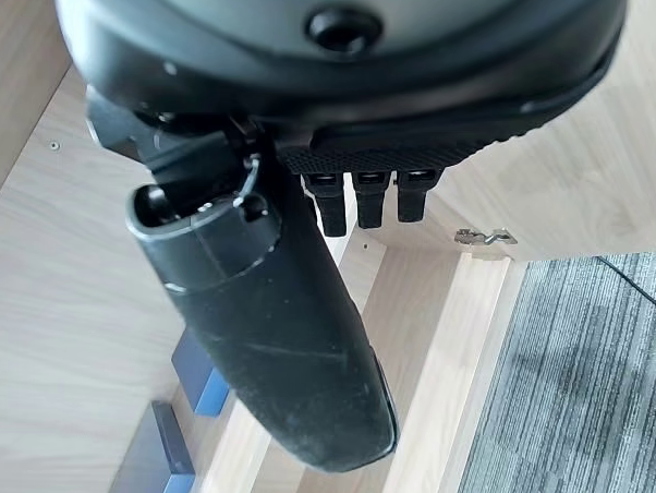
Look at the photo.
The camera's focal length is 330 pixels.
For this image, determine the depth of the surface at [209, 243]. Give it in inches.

approximately 2.4 in

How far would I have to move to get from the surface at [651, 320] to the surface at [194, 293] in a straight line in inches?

approximately 25.7 in

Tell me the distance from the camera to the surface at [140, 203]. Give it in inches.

approximately 2.6 in

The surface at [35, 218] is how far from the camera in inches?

approximately 18.8 in

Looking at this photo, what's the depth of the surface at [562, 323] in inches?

approximately 22.0 in

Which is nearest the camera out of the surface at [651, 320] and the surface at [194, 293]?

the surface at [194, 293]

